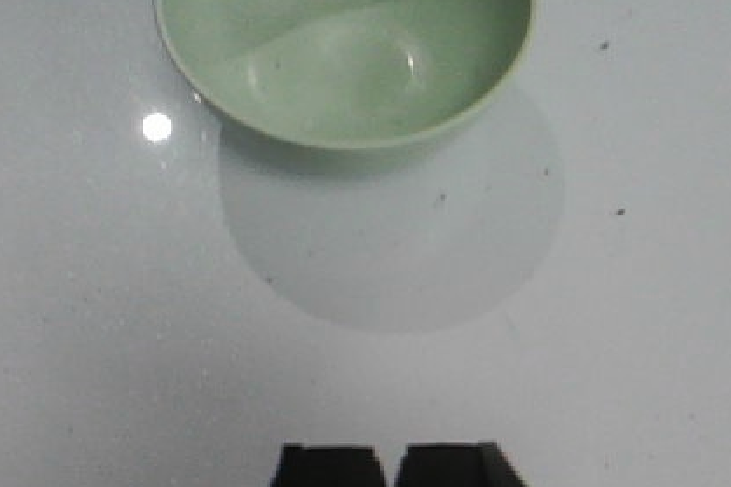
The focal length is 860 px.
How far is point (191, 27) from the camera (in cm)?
32.8
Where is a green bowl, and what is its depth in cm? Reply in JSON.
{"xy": [348, 14], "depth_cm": 37.6}
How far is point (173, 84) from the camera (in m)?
0.355
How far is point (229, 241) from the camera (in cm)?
33.0
